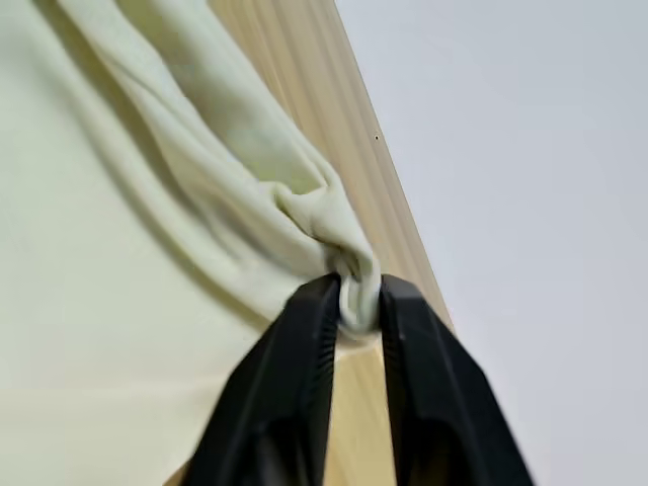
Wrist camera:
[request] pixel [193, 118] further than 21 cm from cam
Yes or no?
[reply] No.
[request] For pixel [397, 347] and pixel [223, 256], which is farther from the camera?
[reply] Pixel [223, 256].
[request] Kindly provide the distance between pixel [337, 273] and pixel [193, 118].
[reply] 6.6 cm.
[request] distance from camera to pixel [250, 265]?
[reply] 10.6 cm.
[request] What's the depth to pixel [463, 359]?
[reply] 6.3 cm.
